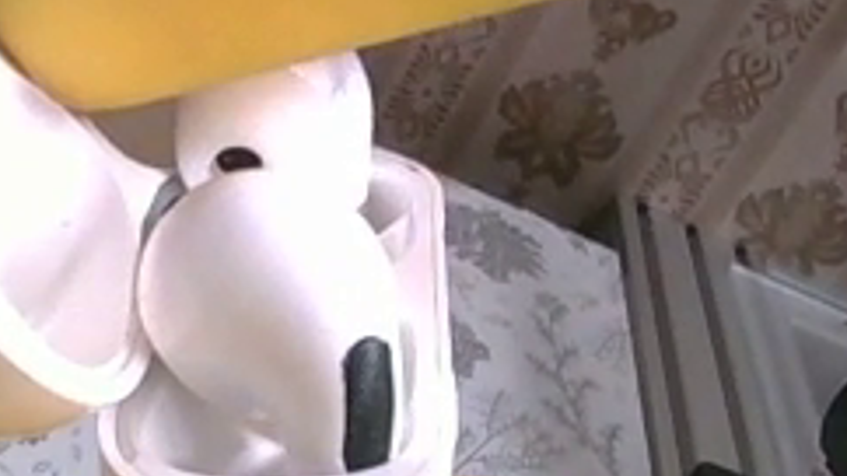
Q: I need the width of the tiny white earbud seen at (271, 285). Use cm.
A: 1.5 cm
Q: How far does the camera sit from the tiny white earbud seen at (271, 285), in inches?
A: 3.1 in
